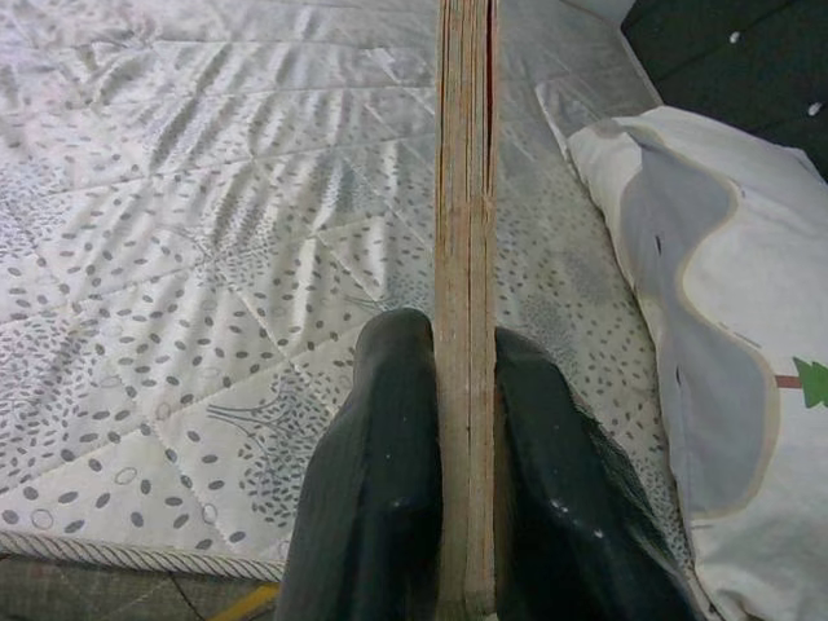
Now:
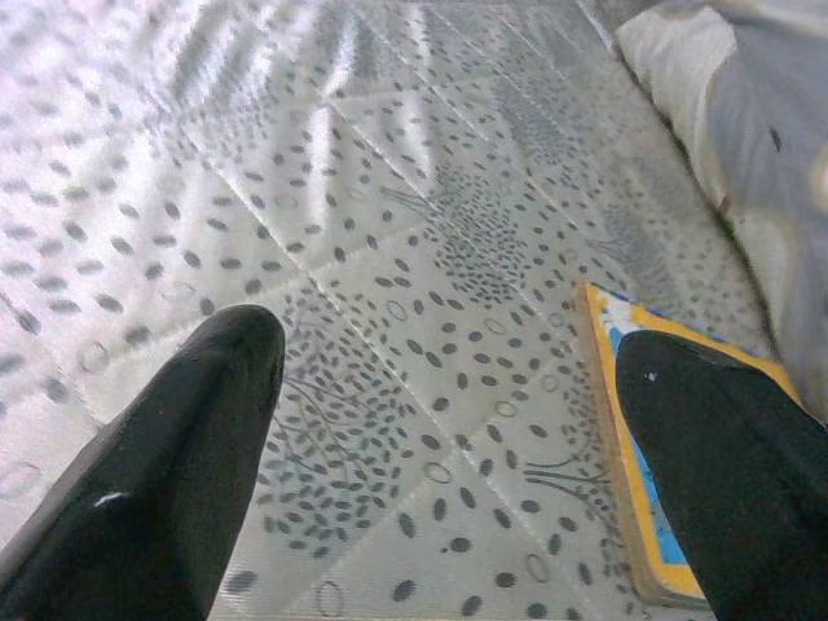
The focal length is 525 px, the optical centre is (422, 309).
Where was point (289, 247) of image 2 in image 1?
[278, 342]
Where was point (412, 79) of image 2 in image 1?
[380, 207]
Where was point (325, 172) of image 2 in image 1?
[307, 288]
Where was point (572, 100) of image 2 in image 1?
[515, 207]
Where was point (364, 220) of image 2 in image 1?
[330, 321]
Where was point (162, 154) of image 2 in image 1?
[204, 284]
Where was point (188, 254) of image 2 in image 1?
[217, 349]
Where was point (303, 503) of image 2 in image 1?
[274, 497]
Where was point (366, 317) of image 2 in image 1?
[324, 387]
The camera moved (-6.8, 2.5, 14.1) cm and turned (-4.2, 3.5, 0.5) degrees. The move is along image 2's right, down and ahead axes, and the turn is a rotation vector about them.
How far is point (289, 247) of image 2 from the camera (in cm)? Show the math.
In image 1: (278, 342)
Lens distortion: small
With the camera's turn undone = (278, 342) rotated by (4.2, -3.5, -0.5) degrees = (243, 305)
Shift in y = 305 - 247 = 58 px
Pixels from centre = 305 - 309 = -4 px
Depth = (focal length * move down - pixels from centre * move ahead) / shift = (525 * 2.5 - (-4) * 14.1) / 58 = (1312.5 - (-56.4)) / 58 = 1368.9 / 58 = 23.6 cm
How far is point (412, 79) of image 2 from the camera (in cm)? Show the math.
In image 1: (380, 207)
Lens distortion: small
With the camera's turn undone = (380, 207) rotated by (4.2, -3.5, -0.5) degrees = (345, 166)
Shift in y = 166 - 79 = 87 px
Pixels from centre = 166 - 309 = -143 px
Depth = (focal length * move down - pixels from centre * move ahead) / shift = (525 * 2.5 - (-143) * 14.1) / 87 = (1312.5 - (-2016.3)) / 87 = 3328.8 / 87 = 38.3 cm
